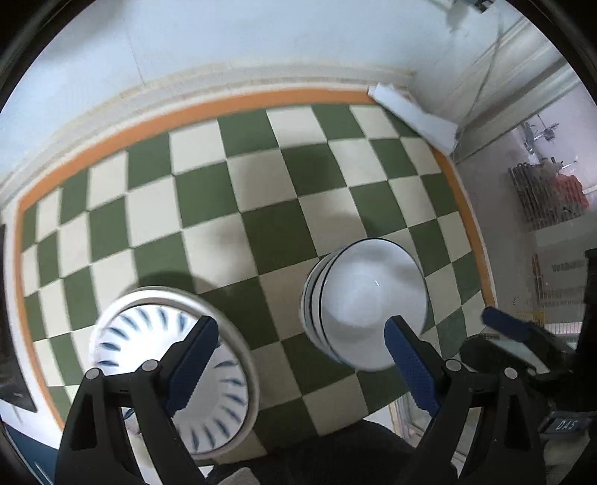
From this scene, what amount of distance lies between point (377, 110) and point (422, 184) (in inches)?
6.38

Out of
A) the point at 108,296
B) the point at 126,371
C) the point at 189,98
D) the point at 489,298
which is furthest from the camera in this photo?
the point at 489,298

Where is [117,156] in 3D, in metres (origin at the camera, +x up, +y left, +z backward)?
(0.145, 0.278, -0.244)

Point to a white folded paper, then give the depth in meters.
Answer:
[414,116], 0.346 meters

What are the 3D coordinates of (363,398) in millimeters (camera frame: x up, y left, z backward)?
(-202, -88, -263)

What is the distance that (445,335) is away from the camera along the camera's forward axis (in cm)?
30.6

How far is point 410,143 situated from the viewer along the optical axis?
35.3 cm

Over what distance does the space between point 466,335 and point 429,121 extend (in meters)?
0.412

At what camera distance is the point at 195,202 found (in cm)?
26.1

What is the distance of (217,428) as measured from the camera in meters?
0.190

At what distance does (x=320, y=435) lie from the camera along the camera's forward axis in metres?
0.242

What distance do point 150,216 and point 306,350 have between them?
0.258 metres

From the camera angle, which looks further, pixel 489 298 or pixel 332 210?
pixel 489 298

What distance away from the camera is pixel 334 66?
1.028ft

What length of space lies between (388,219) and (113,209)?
1.288 ft

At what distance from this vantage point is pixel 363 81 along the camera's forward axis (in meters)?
0.360

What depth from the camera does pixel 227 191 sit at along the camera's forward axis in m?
0.271

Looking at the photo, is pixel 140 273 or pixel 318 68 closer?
pixel 140 273
